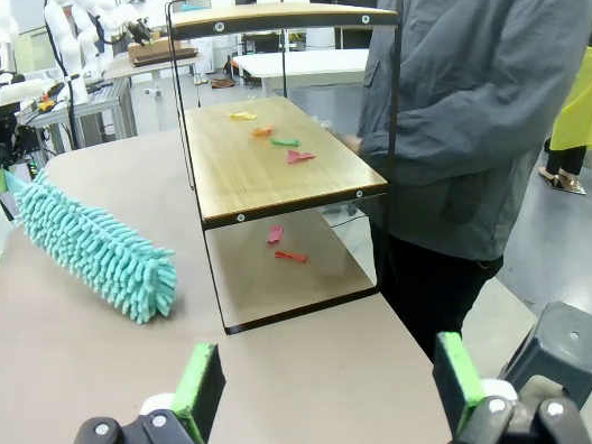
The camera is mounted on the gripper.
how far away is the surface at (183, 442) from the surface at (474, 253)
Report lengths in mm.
620 millimeters

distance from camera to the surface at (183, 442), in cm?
8.7 centimeters

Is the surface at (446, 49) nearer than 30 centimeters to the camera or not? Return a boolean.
false

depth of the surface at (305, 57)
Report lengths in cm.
211.1 centimeters

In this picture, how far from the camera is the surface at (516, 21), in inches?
15.7 inches

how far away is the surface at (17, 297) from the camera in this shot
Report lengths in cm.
52.3 centimeters

